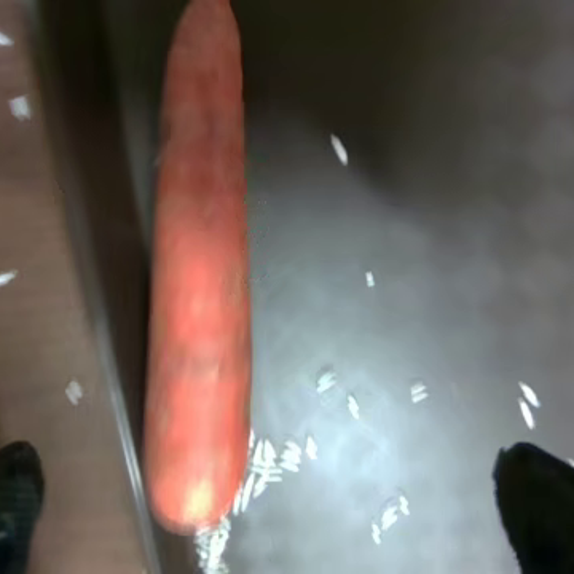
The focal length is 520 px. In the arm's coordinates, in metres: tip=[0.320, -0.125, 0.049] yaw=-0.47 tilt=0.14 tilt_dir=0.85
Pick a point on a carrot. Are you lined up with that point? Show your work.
Carrot: pixel (198, 271)
Spot straight below the gripper: (263, 342)
Gap right in the image ≈ -0.015 m
Gap up in the image ≈ 0.027 m
Image right, in the arm's axes = (cos(yaw), sin(yaw)) = (cos(-0.47), sin(-0.47)) = (0.892, -0.453)
Image up, in the arm's axes = (-sin(yaw), cos(yaw)) = (0.453, 0.892)
Move = gap right * image right + gap up * image up = -0.015 * (0.892, -0.453) + 0.027 * (0.453, 0.892) = (-0.001, 0.031) m
Target = tip + move = (0.320, -0.125) + (-0.001, 0.031) = (0.319, -0.094) m
Length of the move = sqrt((-0.001)^2 + 0.031^2) = 0.031 m
Lined up (within 0.02 m)? 0.031 >= 0.02, so no
